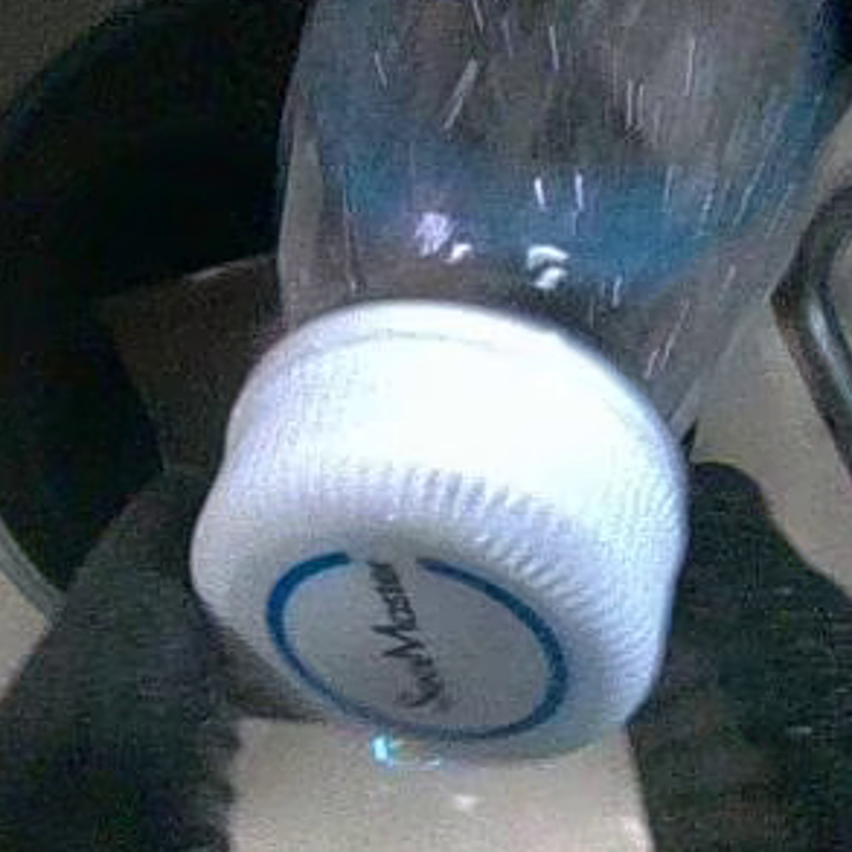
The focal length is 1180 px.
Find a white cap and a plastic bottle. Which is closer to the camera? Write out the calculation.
White cap: at (443, 530), depth: about 6.4 cm
Plastic bottle: at (551, 111), depth: about 9.0 cm
Depths: 6.4 < 9.0
Answer: white cap
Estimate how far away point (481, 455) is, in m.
0.06
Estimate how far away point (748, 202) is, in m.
0.10
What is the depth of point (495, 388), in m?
0.07
